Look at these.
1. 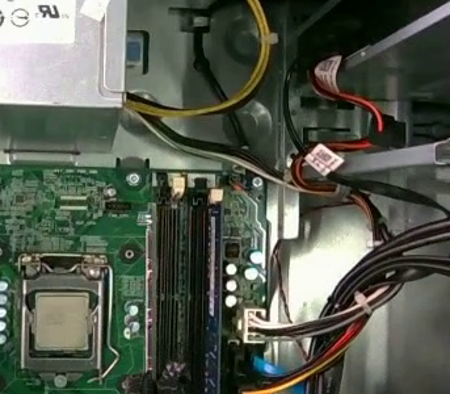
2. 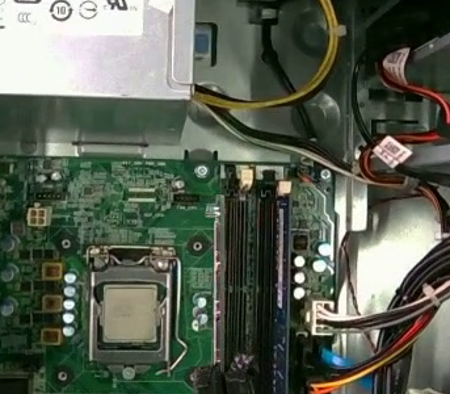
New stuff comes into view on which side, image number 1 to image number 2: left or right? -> Left
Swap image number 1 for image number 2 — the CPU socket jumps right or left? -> Right
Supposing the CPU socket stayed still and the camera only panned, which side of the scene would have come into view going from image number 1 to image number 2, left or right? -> Left
